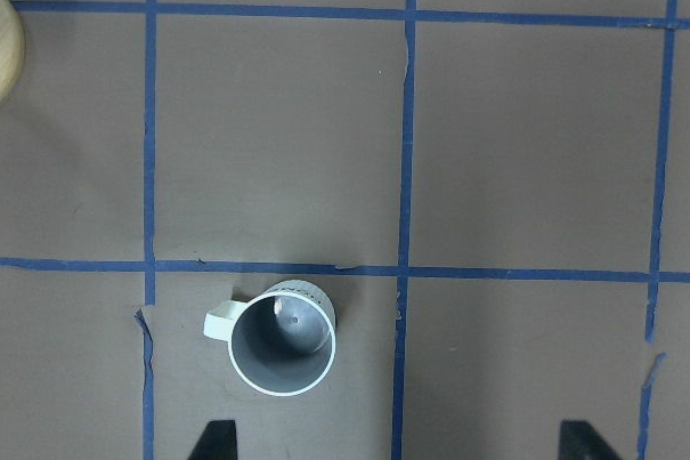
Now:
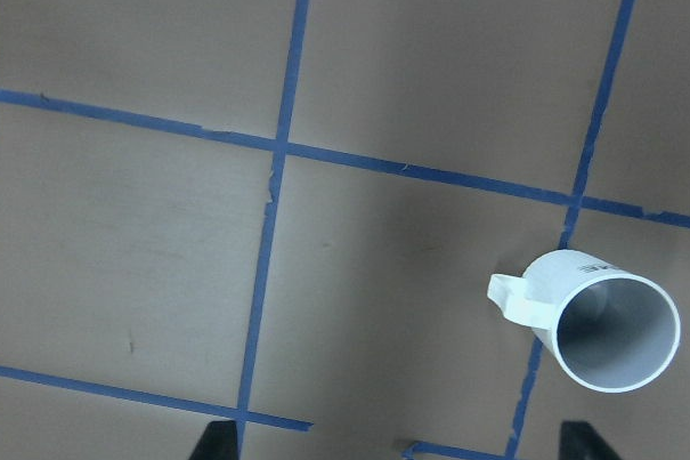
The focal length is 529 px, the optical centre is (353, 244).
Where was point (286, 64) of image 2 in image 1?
[399, 204]
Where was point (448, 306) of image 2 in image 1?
[564, 384]
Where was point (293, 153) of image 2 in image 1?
[414, 275]
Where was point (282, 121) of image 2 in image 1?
[402, 250]
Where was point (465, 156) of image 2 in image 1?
[557, 255]
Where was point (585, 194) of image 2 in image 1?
[660, 270]
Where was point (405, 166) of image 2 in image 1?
[508, 271]
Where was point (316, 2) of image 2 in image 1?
[417, 153]
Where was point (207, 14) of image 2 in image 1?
[329, 175]
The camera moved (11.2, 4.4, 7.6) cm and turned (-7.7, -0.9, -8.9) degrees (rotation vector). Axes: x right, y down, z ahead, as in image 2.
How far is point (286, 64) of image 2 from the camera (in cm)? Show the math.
In image 1: (399, 204)
Lens distortion: small
With the camera's turn undone = (399, 204) rotated by (7.7, 0.9, 8.9) degrees = (420, 140)
Disparity in x = 420 - 286 = 134 px
Pixels from centre = 420 - 353 = 67 px
Depth = (focal length × move right - pixels from centre × move ahead) / disparity = (529 × 11.2 - 67 × 7.6) / 134 = (5924.8 - 509.2) / 134 = 5415.6 / 134 = 40.4 cm
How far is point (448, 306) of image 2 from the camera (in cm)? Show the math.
In image 1: (564, 384)
Lens distortion: small
With the camera's turn undone = (564, 384) rotated by (7.7, 0.9, 8.9) degrees = (549, 341)
Disparity in x = 549 - 448 = 101 px
Pixels from centre = 549 - 353 = 196 px
Depth = (focal length × move right - pixels from centre × move ahead) / disparity = (529 × 11.2 - 196 × 7.6) / 101 = (5924.8 - 1489.6) / 101 = 4435.2 / 101 = 43.9 cm
